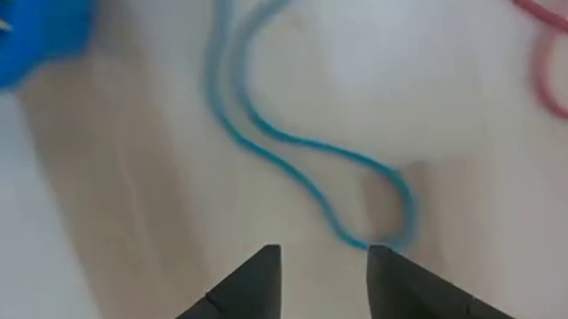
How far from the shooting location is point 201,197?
13.0 cm

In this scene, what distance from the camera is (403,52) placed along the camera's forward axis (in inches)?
5.16

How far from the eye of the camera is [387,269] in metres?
0.089

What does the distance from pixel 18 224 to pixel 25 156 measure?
21 millimetres

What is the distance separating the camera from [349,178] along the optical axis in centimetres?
13.3

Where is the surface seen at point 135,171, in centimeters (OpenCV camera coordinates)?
(-4.5, 0.4, 12.8)

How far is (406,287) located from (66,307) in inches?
4.23

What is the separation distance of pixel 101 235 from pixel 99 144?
0.091ft

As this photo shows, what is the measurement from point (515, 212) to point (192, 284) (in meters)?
0.109

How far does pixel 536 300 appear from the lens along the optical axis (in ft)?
0.466

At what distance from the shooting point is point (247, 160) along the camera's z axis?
0.130 meters

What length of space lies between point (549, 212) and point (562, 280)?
0.026 m

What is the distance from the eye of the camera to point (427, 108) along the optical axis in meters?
0.133

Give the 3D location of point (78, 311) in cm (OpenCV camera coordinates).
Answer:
(-6.5, 4.8, 13.0)

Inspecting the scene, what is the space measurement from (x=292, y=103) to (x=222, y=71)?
0.023 m

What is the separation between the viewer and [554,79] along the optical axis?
5.34 inches

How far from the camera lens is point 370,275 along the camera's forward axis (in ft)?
0.332

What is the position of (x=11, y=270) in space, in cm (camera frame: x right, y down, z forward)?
(-8.4, 3.4, 12.7)
